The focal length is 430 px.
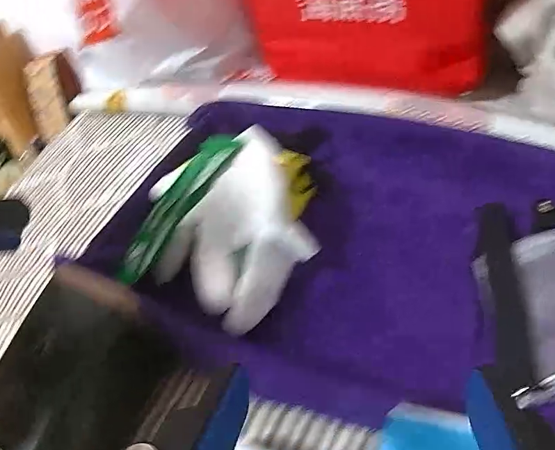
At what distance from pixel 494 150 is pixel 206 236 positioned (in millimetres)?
206

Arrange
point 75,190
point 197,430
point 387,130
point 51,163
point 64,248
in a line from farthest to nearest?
point 51,163
point 75,190
point 64,248
point 387,130
point 197,430

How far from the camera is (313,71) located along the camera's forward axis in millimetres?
422

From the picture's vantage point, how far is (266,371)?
203 millimetres

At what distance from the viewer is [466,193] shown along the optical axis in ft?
0.936

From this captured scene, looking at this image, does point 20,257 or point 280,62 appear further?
point 280,62

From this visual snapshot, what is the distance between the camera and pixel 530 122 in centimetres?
27.8

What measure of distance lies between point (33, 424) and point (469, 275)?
0.265m

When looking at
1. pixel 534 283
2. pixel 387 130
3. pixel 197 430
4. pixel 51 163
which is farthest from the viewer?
pixel 51 163

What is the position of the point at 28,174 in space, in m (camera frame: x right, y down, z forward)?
(-0.324, -0.070, 0.485)

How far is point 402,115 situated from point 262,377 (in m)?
0.217

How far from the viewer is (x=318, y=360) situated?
0.756 ft

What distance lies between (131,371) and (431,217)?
0.708 feet

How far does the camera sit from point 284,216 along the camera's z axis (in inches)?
9.97

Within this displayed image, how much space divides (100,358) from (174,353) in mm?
51

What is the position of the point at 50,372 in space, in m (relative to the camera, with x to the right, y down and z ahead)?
(-0.126, 0.074, 0.199)

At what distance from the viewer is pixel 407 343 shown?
0.730 ft

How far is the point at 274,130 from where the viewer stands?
14.19 inches

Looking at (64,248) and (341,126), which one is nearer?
(341,126)

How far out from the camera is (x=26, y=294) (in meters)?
0.340

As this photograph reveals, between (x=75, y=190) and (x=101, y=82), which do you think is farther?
(x=101, y=82)

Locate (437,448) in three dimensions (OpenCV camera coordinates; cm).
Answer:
(5.7, 8.3, 13.6)

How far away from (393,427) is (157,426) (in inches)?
5.94
